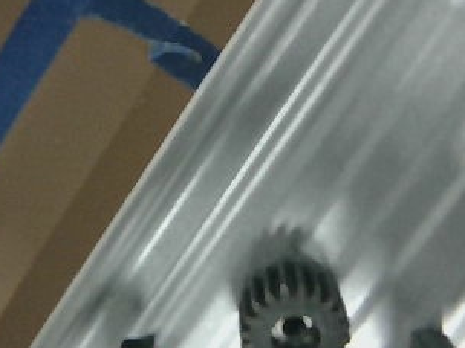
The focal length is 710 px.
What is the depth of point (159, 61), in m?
0.142
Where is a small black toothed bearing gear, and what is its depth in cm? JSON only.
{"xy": [292, 309], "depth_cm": 14.1}
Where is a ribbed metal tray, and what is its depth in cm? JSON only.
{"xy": [462, 90], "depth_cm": 14.1}
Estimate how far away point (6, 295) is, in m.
0.153
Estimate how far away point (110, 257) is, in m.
0.150
